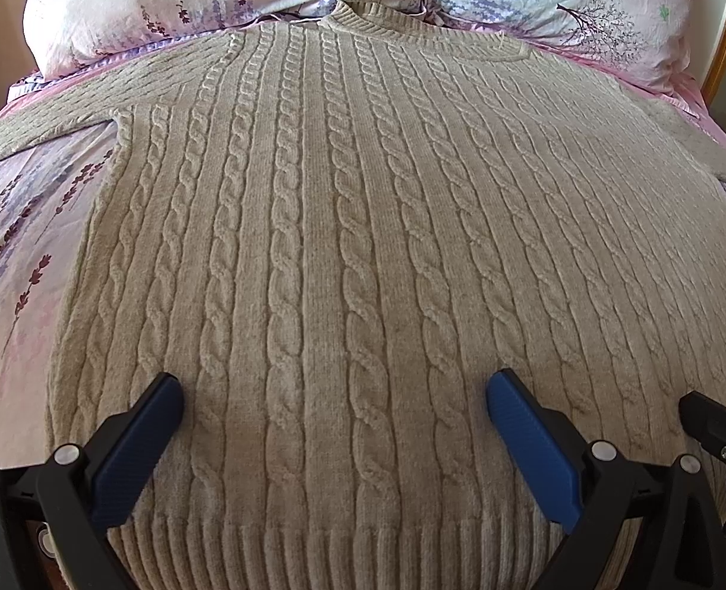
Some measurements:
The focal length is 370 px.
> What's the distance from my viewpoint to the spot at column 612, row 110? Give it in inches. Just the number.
10.0
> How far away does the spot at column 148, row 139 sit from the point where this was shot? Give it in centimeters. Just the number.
17.6
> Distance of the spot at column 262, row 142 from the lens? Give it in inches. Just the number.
6.8
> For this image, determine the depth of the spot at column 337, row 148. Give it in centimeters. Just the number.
17.2
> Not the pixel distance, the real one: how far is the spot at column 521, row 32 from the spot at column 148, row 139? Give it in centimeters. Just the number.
42.2
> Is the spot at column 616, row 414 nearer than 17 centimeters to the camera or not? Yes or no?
yes
